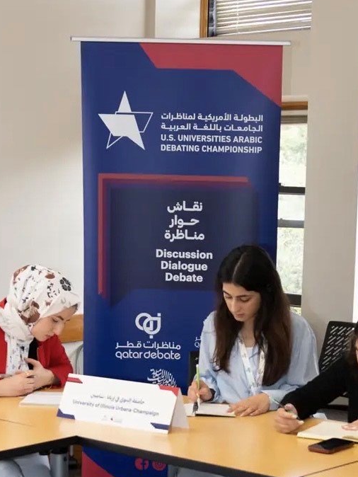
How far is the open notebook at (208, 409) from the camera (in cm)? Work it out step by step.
Opposite edges: (184, 409), (230, 410)
Actual size ≈ 15.8 cm
Size in the image = √((230 - 184)² + (410 - 409)²) = 46 px
Focal length ≈ 1020 px
Depth = focal length · actual size / size in the image = 1020 · 15.8 / 46 = 350.3 cm
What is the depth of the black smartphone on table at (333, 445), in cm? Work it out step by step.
Opposite edges: (309, 451), (351, 440)
Actual size ≈ 12.8 cm
Size in the image = √((351 - 309)² + (451 - 440)²) = 43 px
Depth = focal length · actual size / size in the image = 1020 · 12.8 / 43 = 303.6 cm
